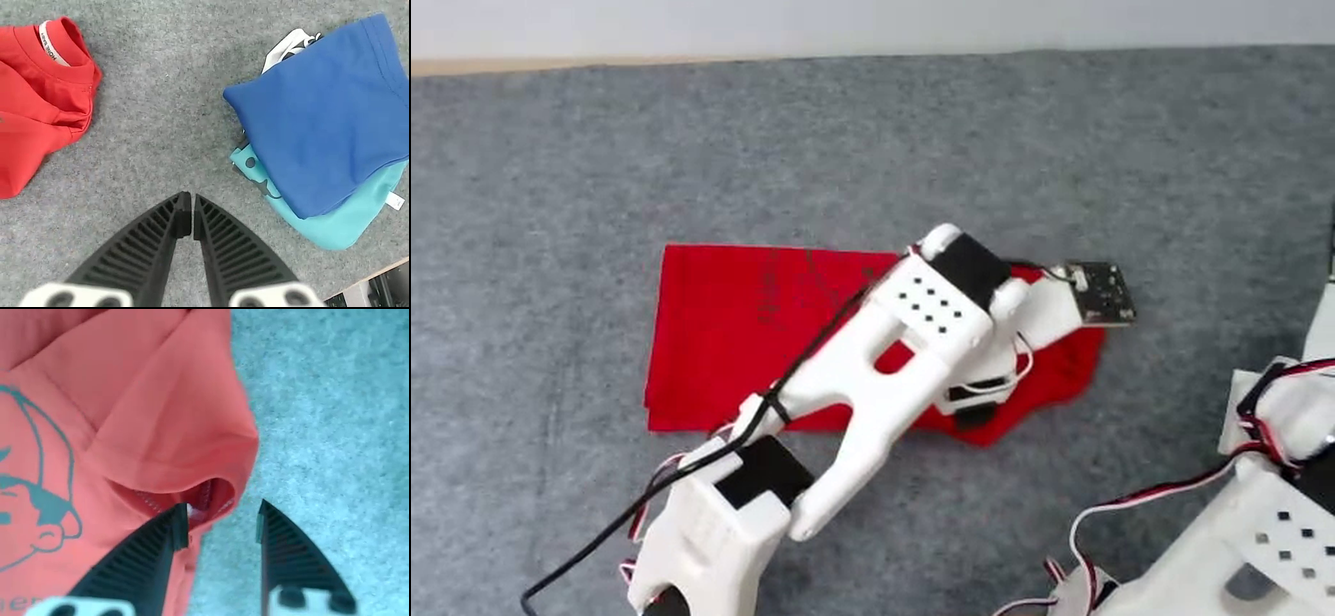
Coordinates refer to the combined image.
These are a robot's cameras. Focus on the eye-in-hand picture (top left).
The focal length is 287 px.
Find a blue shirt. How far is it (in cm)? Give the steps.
Pixel: (325, 122)
Endpoints: (302, 52), (368, 177)
Apparent size = √((368 − 302)² + (177 − 52)²) = 141 px
True size ≈ 12.9 cm
Distance = focal length × true size / apparent size = 287 × 12.9 / 141 = 26.3 cm
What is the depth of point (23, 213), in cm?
25.9
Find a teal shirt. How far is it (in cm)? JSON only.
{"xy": [338, 224], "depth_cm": 26.5}
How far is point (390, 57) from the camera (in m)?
0.268
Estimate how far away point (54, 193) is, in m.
0.266
